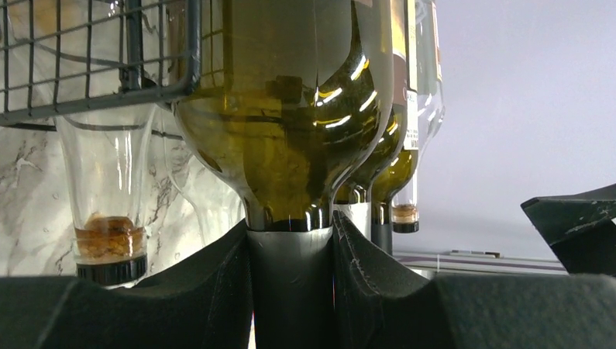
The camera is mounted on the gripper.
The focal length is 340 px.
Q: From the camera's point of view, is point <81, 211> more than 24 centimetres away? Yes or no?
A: No
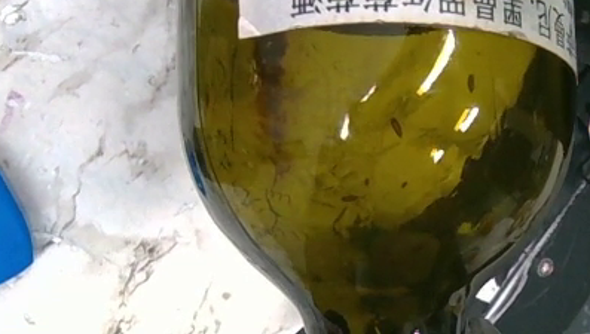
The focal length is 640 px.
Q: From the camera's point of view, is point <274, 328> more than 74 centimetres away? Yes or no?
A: No
